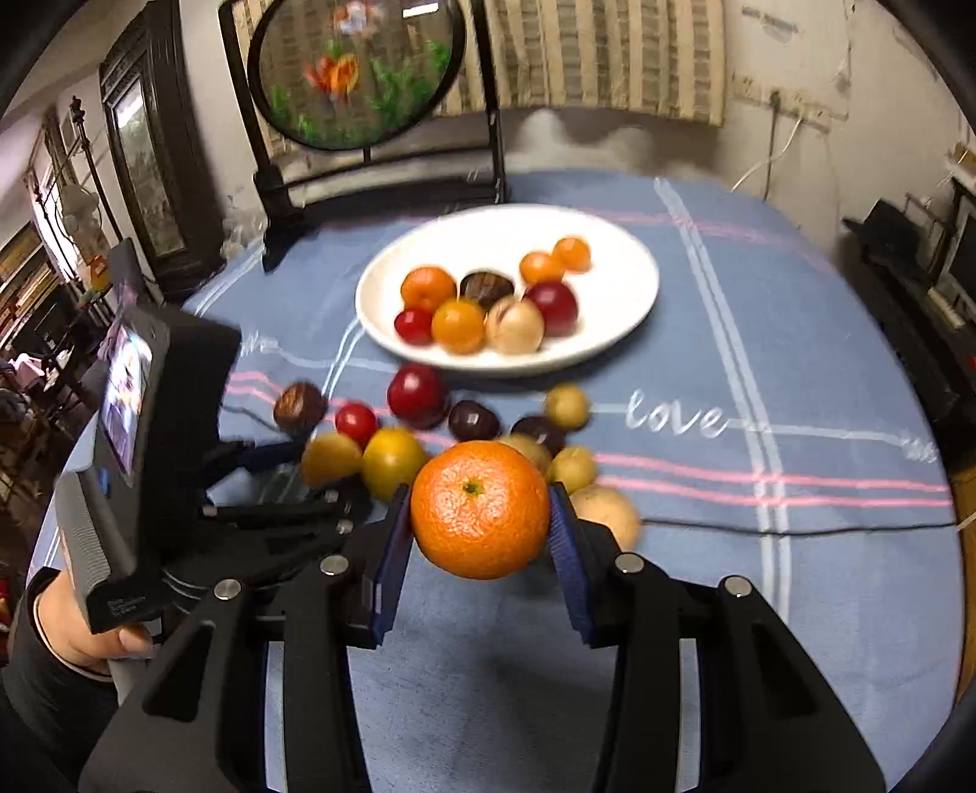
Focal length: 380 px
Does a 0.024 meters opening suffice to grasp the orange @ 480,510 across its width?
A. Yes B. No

B

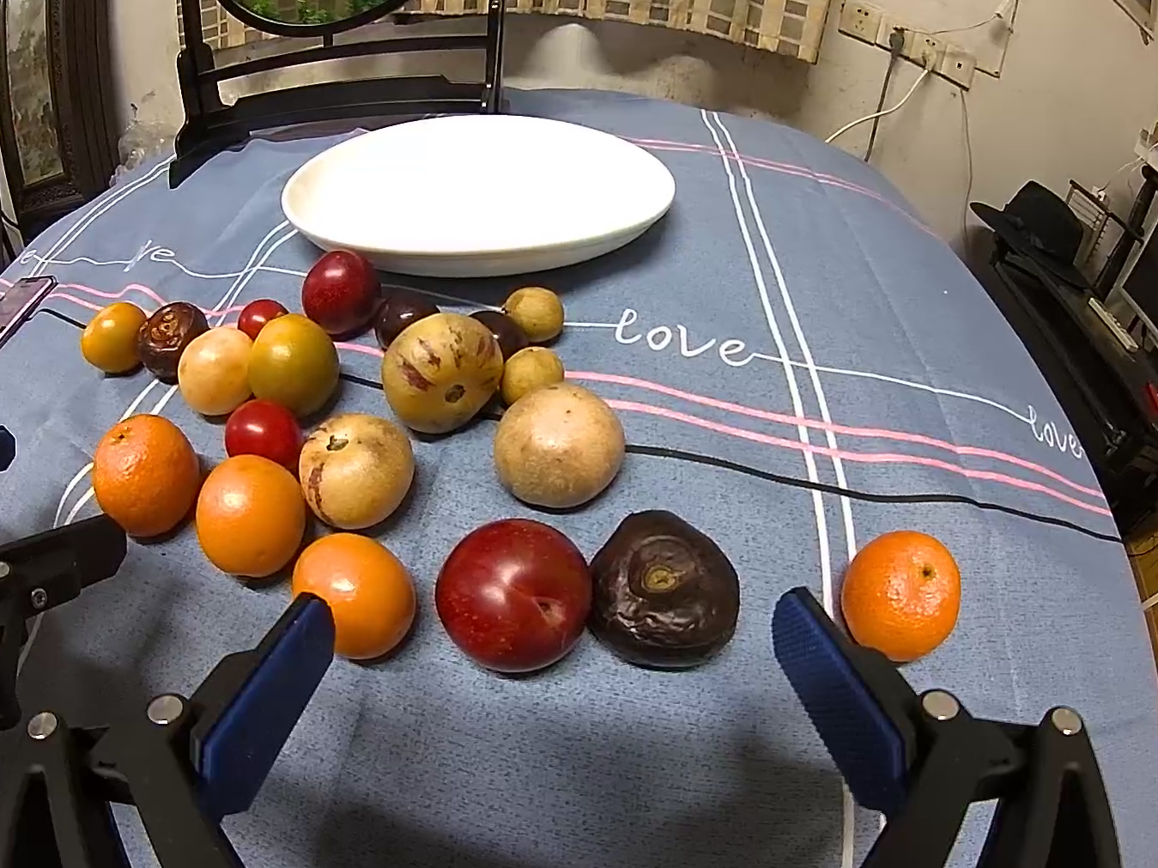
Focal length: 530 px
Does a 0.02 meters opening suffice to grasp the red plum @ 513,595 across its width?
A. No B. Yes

A

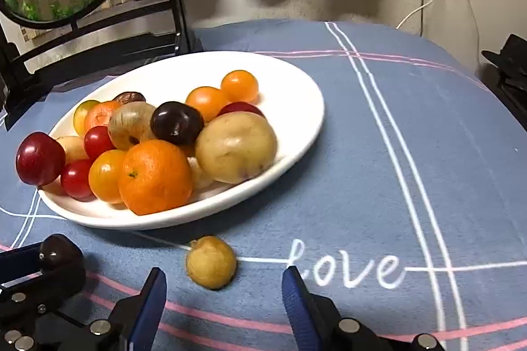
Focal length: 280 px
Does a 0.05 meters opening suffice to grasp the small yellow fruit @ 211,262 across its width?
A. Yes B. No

A

